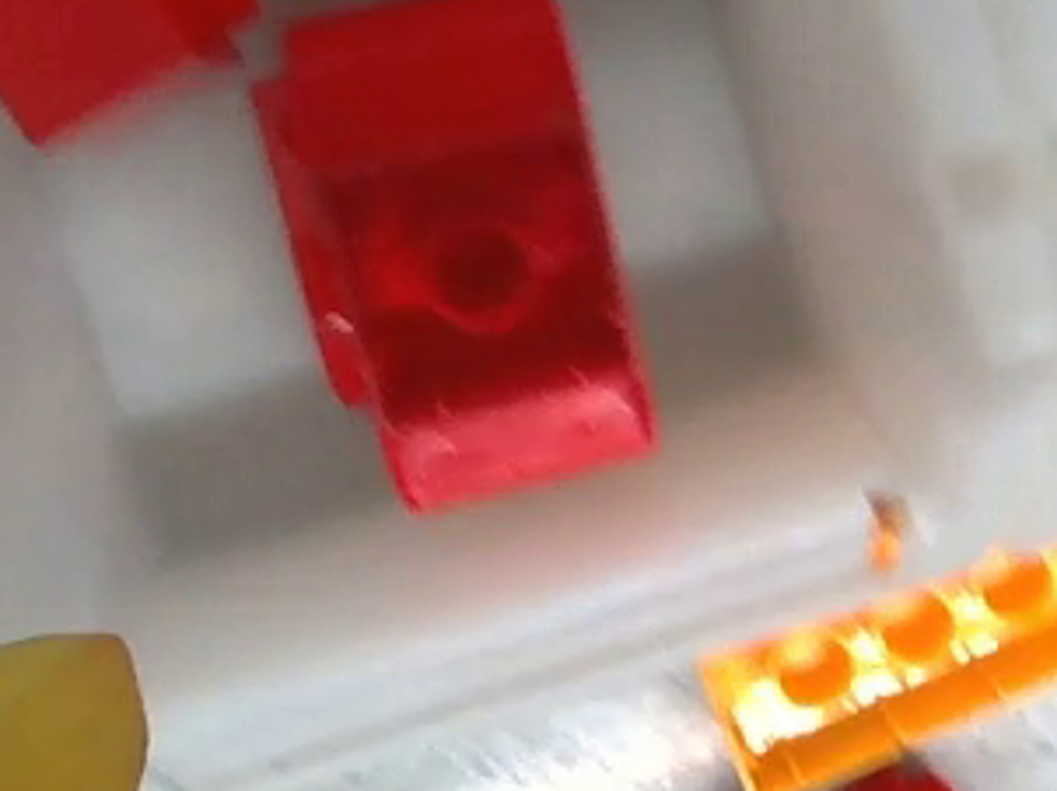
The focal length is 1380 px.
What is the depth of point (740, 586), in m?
0.170
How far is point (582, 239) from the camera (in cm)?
15.6
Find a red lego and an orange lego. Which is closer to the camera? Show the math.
Red lego: at (421, 120), depth ≈ 15.3 cm
Orange lego: at (820, 701), depth ≈ 19.8 cm
Comparison: 15.3 < 19.8
Closer: red lego
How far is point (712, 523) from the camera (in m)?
0.162
